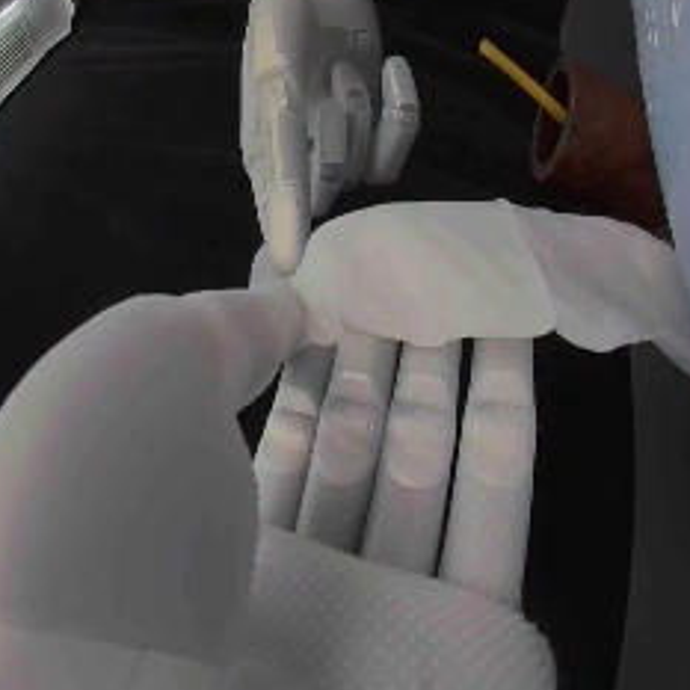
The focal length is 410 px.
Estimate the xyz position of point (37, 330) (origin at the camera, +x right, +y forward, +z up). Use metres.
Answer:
(-0.581, 0.621, 0.022)

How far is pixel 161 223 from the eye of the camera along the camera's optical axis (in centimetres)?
71.7

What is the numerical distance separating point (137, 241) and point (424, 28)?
0.779 metres

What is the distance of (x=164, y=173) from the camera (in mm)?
770

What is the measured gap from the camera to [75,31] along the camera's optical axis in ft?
3.548

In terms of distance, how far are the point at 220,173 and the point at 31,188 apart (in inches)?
20.64

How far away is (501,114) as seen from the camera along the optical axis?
78.2 centimetres

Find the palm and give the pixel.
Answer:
(291, 602)

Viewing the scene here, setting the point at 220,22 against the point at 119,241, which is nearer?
the point at 119,241

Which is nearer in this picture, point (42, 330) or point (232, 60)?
point (42, 330)

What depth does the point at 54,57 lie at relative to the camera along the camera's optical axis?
40.20 inches

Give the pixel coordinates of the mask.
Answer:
[487, 273]

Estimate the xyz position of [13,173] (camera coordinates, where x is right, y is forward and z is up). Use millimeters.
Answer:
(-863, 797, 388)

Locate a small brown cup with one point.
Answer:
(581, 125)

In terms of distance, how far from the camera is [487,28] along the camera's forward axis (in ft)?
2.744

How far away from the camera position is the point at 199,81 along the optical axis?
89.3 cm

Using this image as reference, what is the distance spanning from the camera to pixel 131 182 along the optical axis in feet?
2.507

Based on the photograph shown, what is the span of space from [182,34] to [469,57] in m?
0.795

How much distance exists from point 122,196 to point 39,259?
0.715 ft
